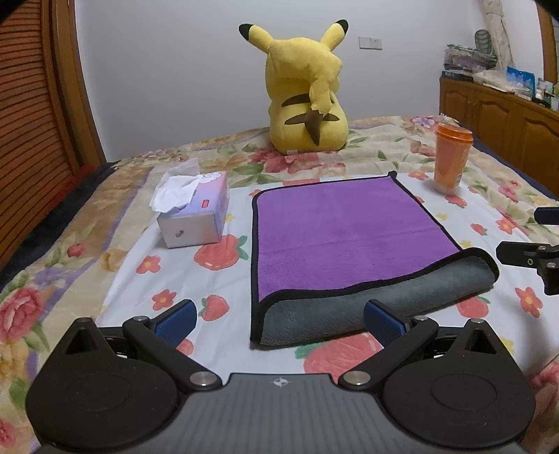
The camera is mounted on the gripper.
Which of the spot at 331,258 and the spot at 167,369 is at the greater distance from the camera?
Answer:
the spot at 331,258
What distance is the spot at 97,321 from the camera at?
Answer:
26.0cm
Does the spot at 291,110 lie beyond 82cm of the camera? (yes/no)
Answer:
no
Depth estimate for the spot at 208,127, please.
Answer:
158.0cm
Depth reading at the spot at 480,123?
Answer:
117.9cm
Along the viewing direction, how far away is the spot at 66,171?
Answer:
61.2cm
How far is the spot at 66,171 located from the spot at 167,369?
Answer:
91.0cm
Kindly provide the distance between the spot at 97,321 and the spot at 291,110.
Answer:
66.3cm
